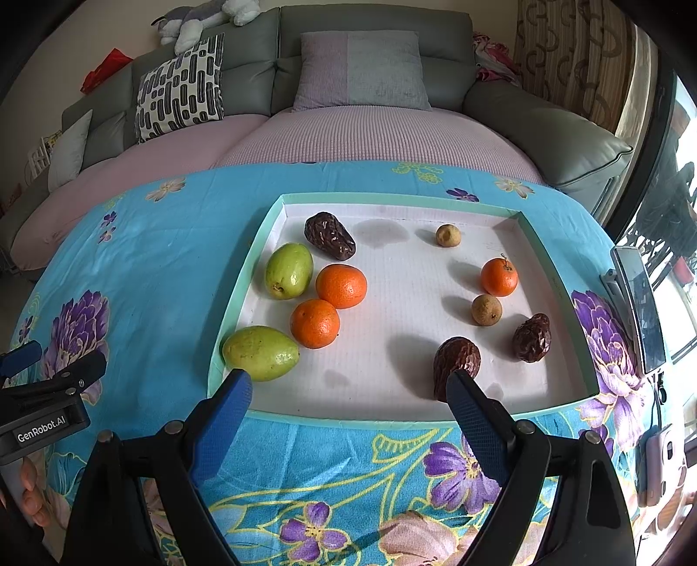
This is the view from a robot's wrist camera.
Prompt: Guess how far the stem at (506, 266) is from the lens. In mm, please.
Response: 206

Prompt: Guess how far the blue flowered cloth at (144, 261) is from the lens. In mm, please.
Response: 269

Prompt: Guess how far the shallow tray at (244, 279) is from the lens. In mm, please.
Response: 213

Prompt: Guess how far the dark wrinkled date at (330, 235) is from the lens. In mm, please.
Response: 240

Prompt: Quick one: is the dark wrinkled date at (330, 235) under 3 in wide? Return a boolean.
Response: True

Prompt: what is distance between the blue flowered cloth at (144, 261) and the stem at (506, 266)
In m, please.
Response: 0.408

